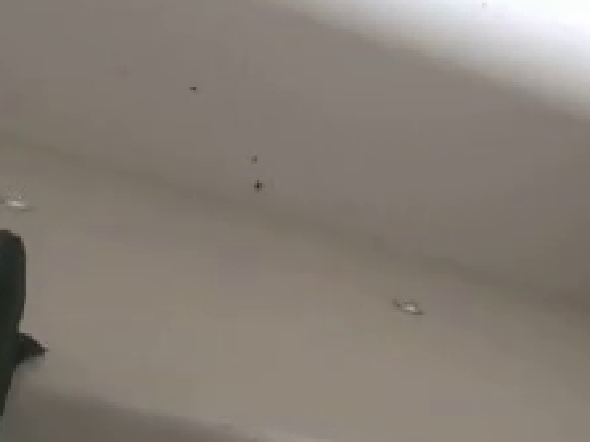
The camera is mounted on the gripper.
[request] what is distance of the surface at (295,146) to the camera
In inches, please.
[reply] The distance between the lens and the surface at (295,146) is 10.2 in.
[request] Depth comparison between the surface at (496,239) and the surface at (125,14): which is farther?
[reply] Checking the surface at (496,239) against the surface at (125,14), the farther from the camera turns out to be the surface at (496,239).
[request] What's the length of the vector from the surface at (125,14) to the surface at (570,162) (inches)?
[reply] The real-world distance between the surface at (125,14) and the surface at (570,162) is approximately 5.6 in.
